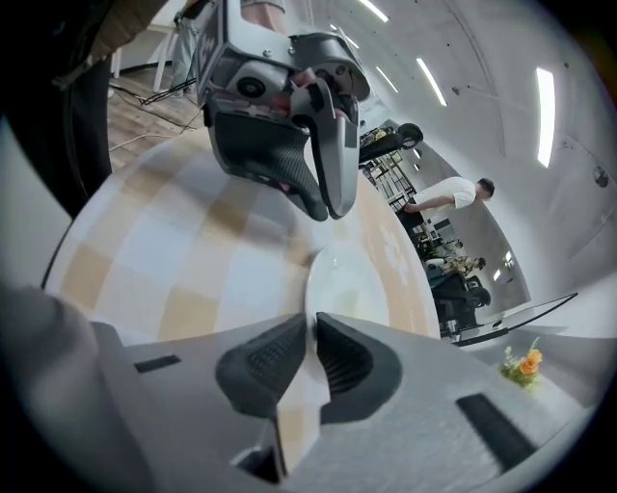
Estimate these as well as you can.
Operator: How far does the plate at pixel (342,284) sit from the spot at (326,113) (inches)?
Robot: Roughly 6.2 inches in a straight line.
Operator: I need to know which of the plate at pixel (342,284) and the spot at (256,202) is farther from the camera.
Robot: Probably the plate at pixel (342,284).
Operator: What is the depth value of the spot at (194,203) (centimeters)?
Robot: 8.9 centimeters from the camera.
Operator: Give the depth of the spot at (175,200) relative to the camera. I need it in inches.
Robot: 3.1 inches, roughly.
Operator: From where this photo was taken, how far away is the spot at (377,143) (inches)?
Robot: That's 33.0 inches.
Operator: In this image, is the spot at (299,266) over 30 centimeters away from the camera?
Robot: no
